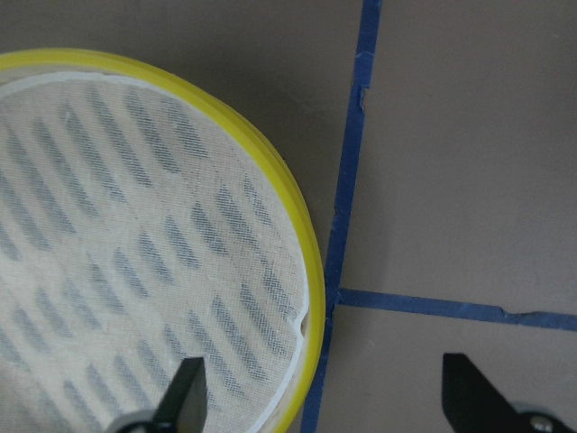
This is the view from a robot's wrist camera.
Find a steamer tray. Give the pixel, then the depth in millimeters. Don't guess: give "n/a" if it isn't shown.

(x=271, y=171), 185 mm

